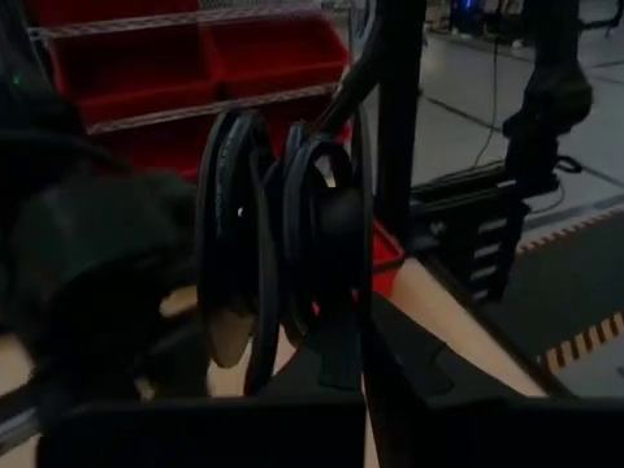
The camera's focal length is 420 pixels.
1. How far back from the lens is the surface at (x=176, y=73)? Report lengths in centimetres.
167.4 centimetres
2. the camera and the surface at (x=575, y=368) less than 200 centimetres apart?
yes
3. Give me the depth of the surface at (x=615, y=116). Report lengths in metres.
3.010 metres
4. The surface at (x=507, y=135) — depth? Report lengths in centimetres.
61.1 centimetres
